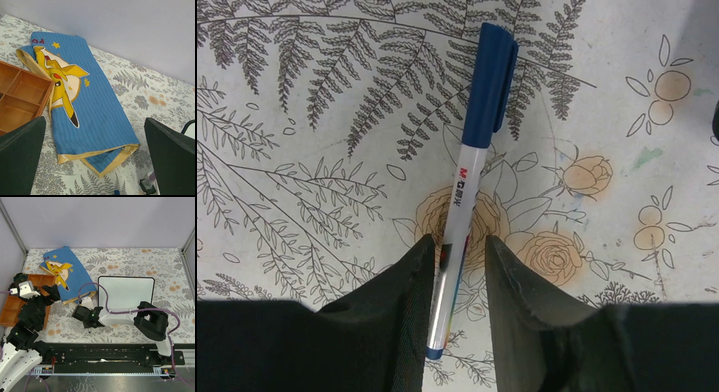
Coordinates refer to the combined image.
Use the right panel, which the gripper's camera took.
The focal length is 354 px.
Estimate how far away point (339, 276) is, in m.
0.161
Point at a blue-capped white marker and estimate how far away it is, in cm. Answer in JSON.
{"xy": [471, 155], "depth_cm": 13.1}
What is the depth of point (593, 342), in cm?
3.8
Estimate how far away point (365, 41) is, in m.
0.130
